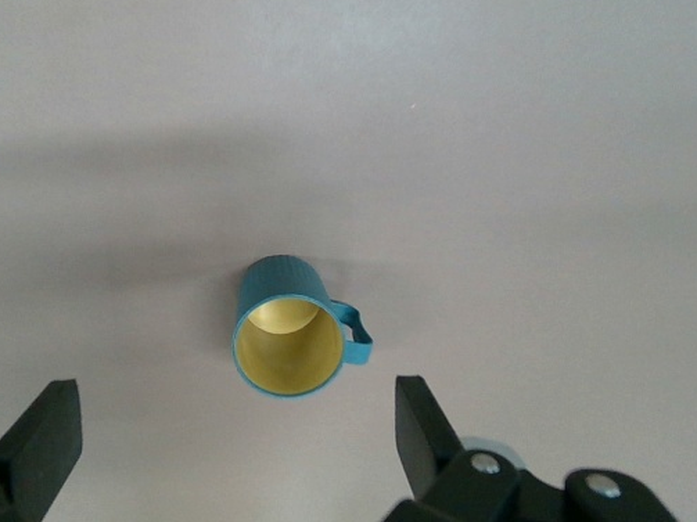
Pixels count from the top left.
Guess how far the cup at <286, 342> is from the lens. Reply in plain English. The camera is 45.7 centimetres from the cup at <286, 342>.
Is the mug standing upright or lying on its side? Lying on its side
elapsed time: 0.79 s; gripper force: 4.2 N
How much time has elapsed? 0.79 s
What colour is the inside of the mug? The inside of the mug is yellow.
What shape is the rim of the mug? Round
